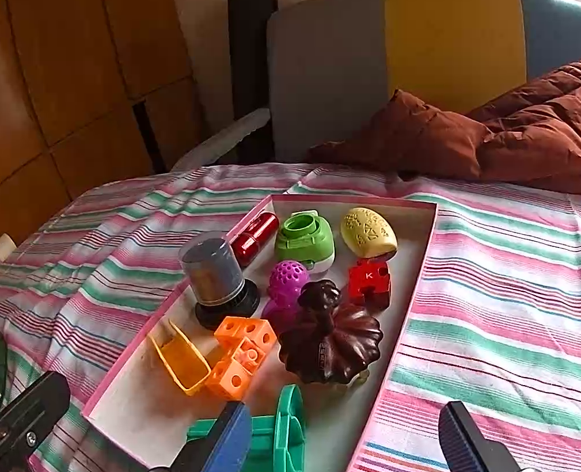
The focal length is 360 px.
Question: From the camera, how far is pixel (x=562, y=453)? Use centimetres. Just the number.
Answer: 12.6

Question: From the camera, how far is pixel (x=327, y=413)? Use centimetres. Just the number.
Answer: 19.1

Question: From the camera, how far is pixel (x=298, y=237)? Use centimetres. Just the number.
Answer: 29.6

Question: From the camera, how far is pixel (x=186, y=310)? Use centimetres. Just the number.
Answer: 29.9

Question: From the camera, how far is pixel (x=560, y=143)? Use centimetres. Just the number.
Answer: 34.8

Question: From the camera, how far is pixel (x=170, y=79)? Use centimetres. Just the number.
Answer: 131.4

